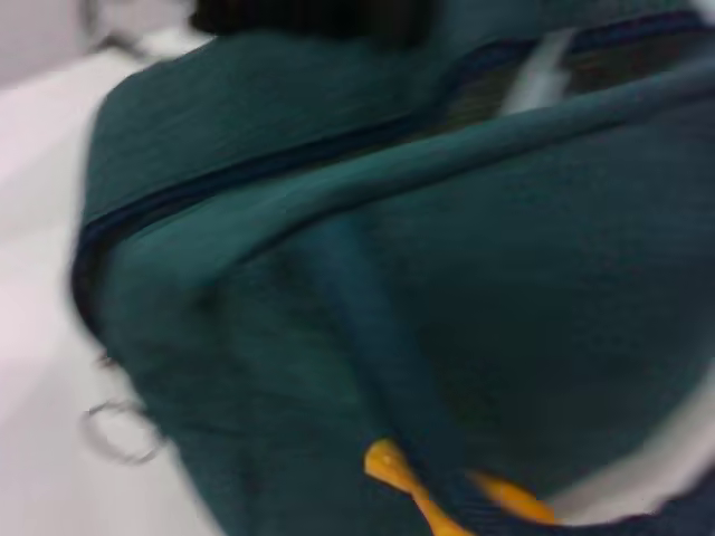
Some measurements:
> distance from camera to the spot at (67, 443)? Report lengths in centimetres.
~35.2 centimetres
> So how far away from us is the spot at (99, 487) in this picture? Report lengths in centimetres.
~33.2 centimetres
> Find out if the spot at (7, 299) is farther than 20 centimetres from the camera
Yes
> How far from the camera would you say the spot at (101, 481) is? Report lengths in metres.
~0.334 metres
